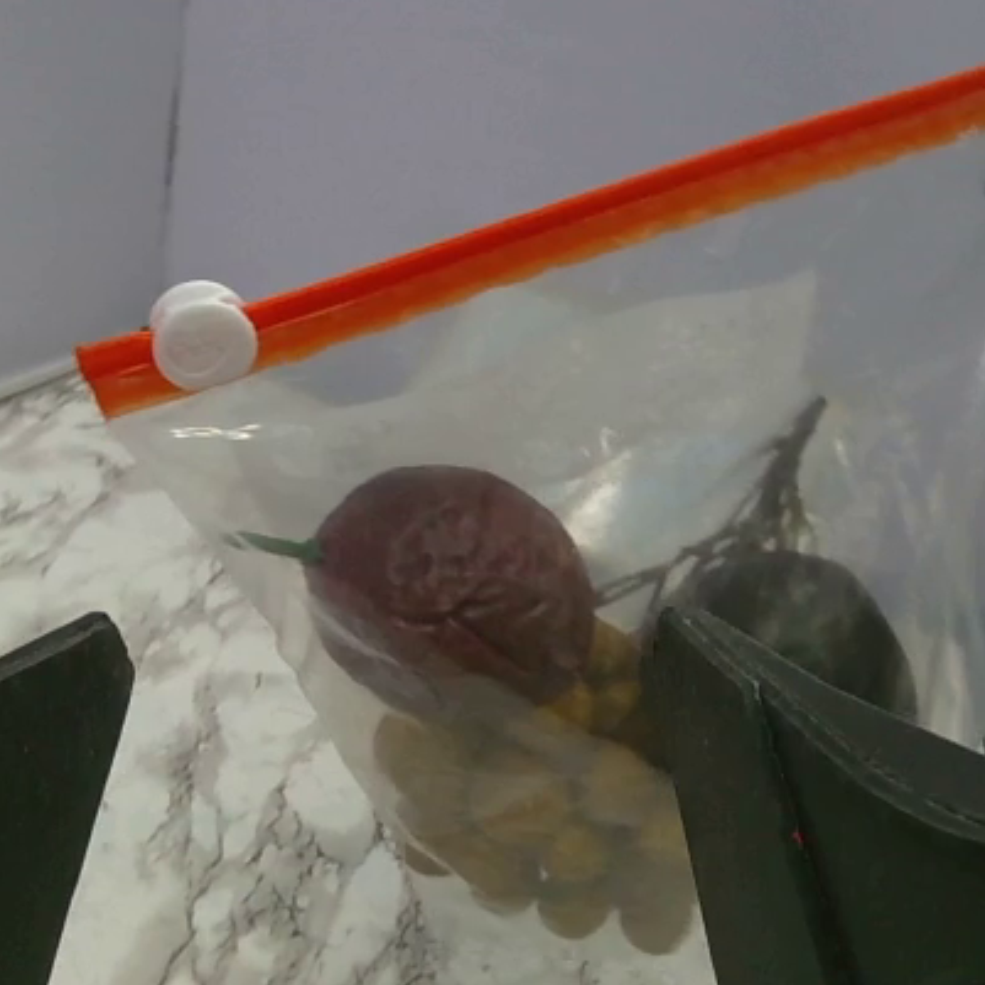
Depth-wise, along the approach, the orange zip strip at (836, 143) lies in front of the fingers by 0.084 meters.
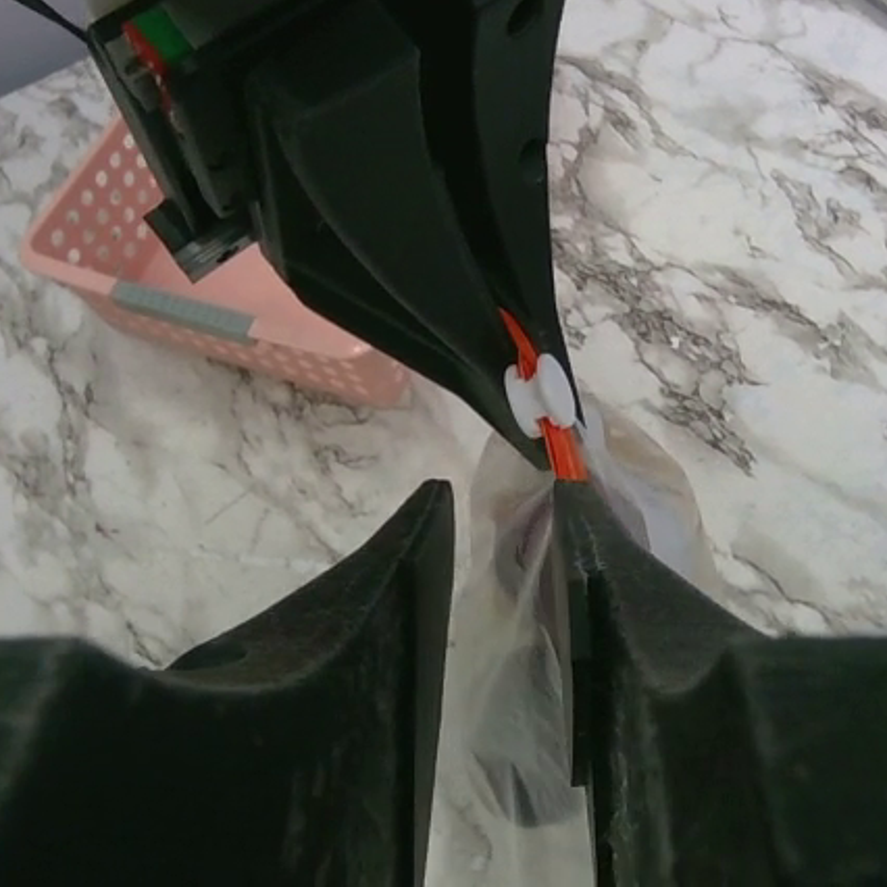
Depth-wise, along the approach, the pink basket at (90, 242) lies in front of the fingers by 0.287 meters.
